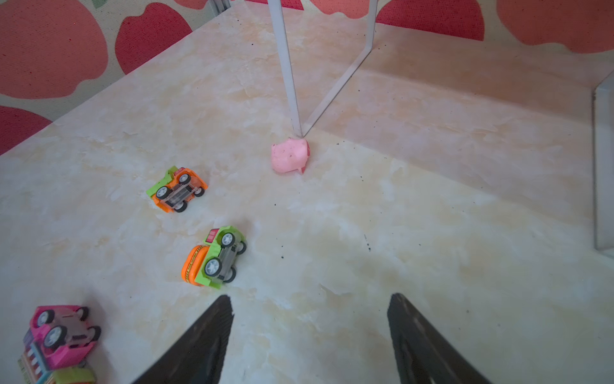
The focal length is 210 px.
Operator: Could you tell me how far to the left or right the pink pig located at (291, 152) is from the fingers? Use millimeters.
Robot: 16 mm left
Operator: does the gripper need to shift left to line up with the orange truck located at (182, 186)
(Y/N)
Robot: Y
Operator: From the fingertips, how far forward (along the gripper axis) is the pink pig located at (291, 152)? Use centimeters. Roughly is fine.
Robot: about 15 cm
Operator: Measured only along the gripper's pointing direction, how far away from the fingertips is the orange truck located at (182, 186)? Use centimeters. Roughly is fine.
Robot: about 14 cm
